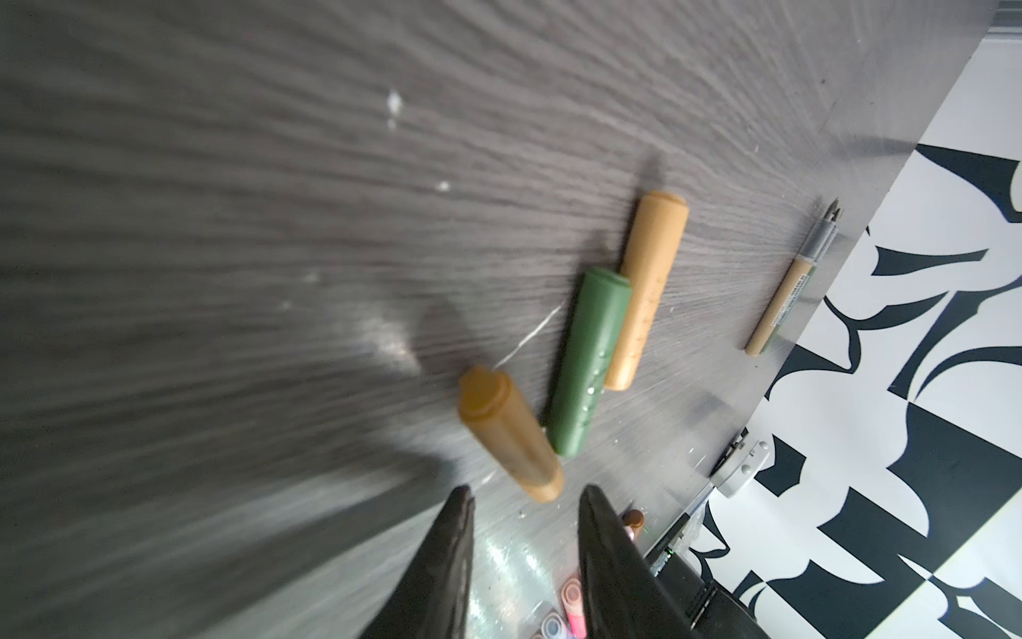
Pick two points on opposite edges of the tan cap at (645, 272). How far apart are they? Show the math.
Real size ≈ 5.7 cm
Opposite edges: (612, 390), (668, 191)
Apparent size = √((668 - 612)² + (390 - 191)²) = 207 px
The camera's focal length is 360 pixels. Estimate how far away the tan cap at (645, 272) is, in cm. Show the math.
Depth = focal length · real size / apparent size = 360 · 5.7 / 207 = 9.9 cm
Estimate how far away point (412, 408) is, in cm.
7.5
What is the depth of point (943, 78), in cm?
38.0
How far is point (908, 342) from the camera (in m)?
0.551
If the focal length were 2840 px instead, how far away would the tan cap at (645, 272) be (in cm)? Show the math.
Depth = focal length · real size / apparent size = 2840 · 5.7 / 207 = 78.2 cm
